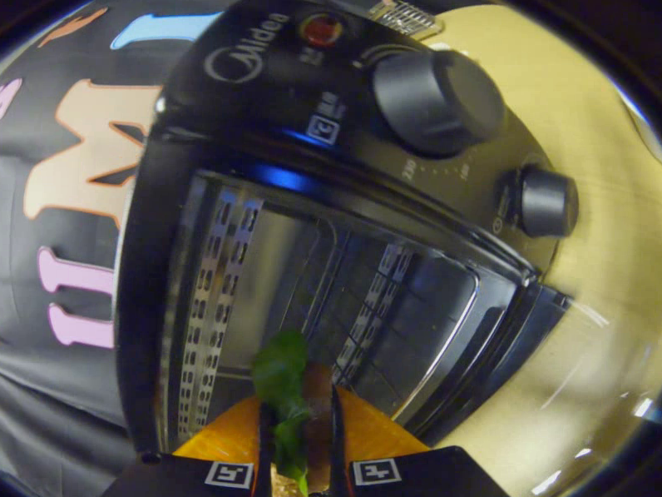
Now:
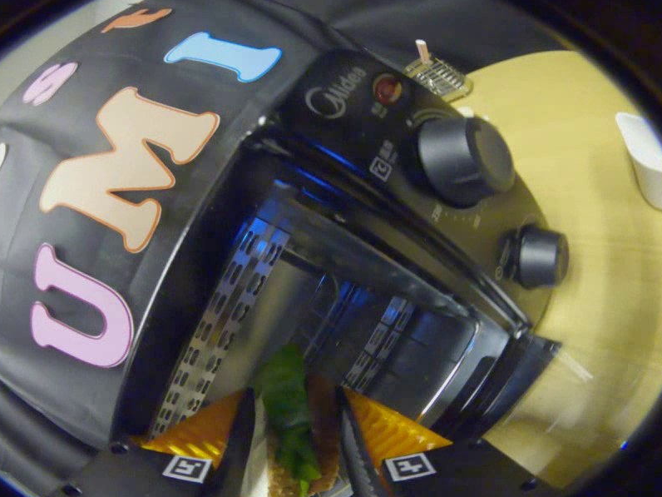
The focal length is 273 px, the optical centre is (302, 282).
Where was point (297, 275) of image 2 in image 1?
[290, 224]
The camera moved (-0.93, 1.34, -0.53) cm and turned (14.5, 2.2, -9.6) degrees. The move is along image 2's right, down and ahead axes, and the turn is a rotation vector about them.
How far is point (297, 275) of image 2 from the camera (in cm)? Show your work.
In image 1: (290, 224)
Lens distortion: too large to triangulate
Depth by eye ~ 26.0 cm
